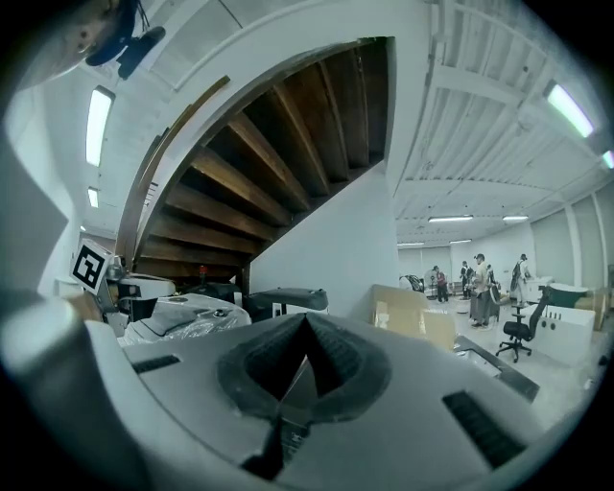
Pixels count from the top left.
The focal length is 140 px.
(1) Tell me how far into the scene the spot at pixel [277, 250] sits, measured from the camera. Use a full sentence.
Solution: From the lens, the spot at pixel [277, 250] is about 170 cm away.
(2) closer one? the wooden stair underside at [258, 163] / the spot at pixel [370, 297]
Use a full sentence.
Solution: Between the wooden stair underside at [258, 163] and the spot at pixel [370, 297], the lens is nearest to the wooden stair underside at [258, 163].
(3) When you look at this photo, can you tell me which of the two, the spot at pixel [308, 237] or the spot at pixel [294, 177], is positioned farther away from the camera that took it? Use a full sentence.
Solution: Of the pair the spot at pixel [308, 237] and the spot at pixel [294, 177], the one farther out is the spot at pixel [308, 237].
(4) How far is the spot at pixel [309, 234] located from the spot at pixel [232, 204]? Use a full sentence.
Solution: In the real scene, the spot at pixel [309, 234] and the spot at pixel [232, 204] are separated by 84 cm, point to point.
